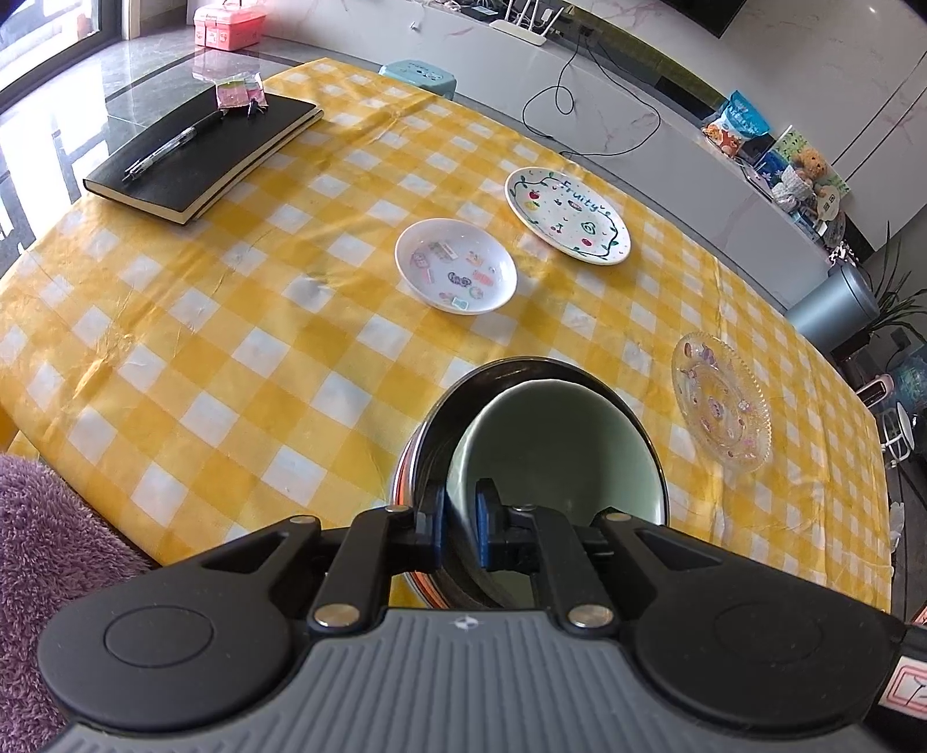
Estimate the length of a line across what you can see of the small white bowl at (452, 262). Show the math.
True size ≈ 9.7 cm
Opposite edges: (395, 251), (516, 281)
Apparent size = √((516 − 395)² + (281 − 251)²) = 125 px
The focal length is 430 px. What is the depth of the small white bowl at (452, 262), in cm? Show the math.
Depth = focal length × true size / apparent size = 430 × 9.7 / 125 = 33.4 cm
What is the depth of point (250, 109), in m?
0.319
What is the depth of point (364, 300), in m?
0.296
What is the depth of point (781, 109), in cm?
104.1
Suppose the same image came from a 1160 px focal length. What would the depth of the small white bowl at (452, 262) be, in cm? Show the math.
Depth = focal length × true size / apparent size = 1160 × 9.7 / 125 = 90.0 cm
